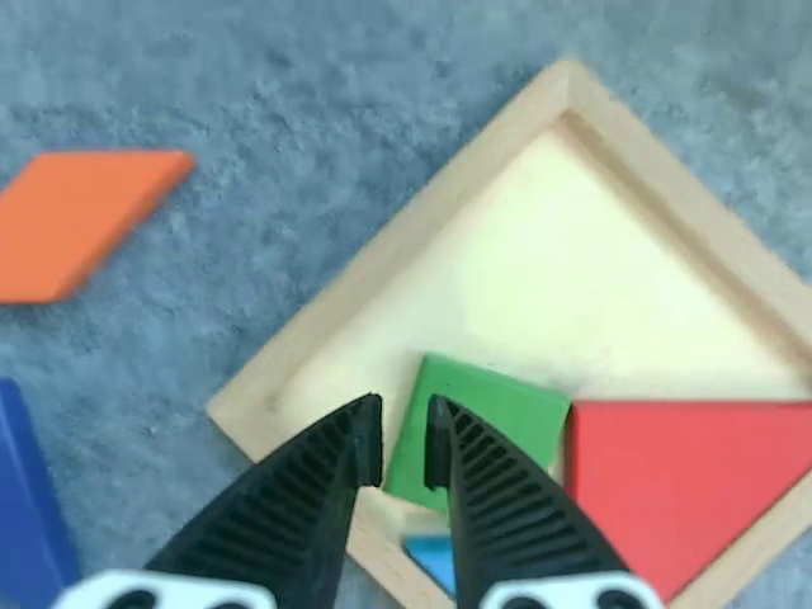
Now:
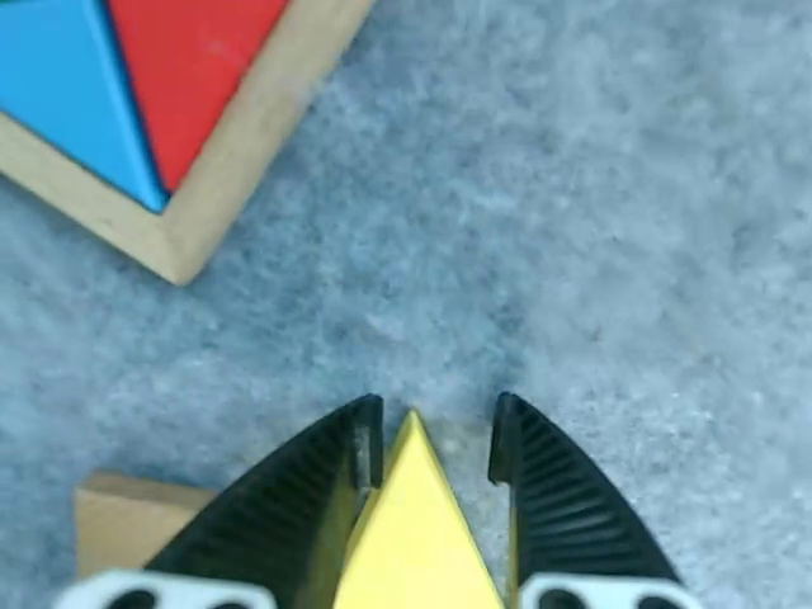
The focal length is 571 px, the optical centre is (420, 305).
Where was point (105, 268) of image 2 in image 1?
out of view
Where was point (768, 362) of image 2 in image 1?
out of view
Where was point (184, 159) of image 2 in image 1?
out of view
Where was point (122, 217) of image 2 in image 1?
out of view
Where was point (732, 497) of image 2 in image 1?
out of view
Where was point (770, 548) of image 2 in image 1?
out of view
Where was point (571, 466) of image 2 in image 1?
on the gripper
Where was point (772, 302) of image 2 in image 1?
out of view
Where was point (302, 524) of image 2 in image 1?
on the gripper
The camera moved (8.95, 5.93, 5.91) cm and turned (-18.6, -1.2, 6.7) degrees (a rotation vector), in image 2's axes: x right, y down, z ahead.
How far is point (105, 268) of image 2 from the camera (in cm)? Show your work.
Match in image 1: out of view, so can't triangulate
Depth ≈ 11.1 cm
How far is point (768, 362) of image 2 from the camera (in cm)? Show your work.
Match in image 1: out of view, so can't triangulate
Depth ≈ 11.7 cm
